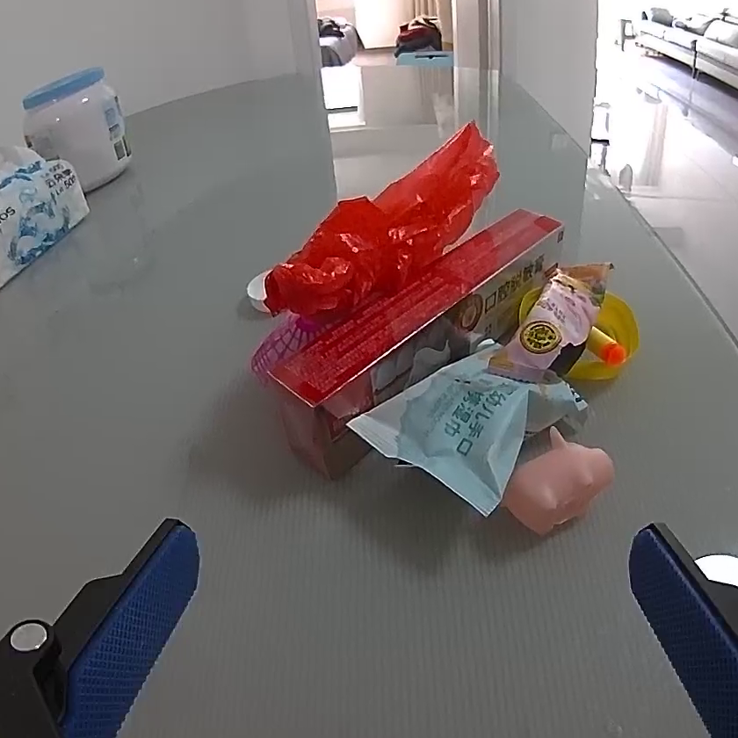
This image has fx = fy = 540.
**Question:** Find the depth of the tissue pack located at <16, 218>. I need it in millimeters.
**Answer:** Around 449 millimeters.

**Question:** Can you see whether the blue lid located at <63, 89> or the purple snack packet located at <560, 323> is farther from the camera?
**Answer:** The blue lid.

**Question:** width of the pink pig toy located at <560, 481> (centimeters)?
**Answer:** Around 4.6 centimeters.

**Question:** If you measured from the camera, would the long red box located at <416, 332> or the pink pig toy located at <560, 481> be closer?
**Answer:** The pink pig toy.

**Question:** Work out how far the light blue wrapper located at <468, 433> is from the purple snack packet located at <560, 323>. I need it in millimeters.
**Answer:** Around 73 millimeters.

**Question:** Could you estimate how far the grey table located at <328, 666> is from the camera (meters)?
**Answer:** Around 0.197 meters.

